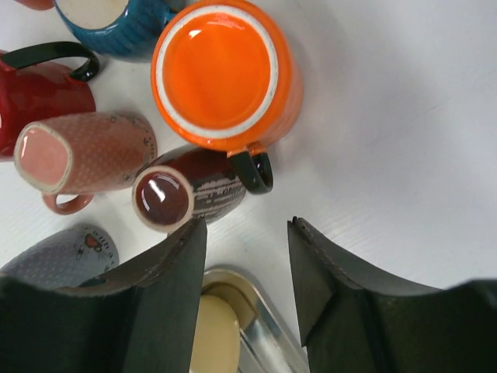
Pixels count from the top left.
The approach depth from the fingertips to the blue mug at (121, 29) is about 13 cm.
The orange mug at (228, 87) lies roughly 8 cm from the fingertips.
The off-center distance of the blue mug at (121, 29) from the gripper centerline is 8 cm to the left.
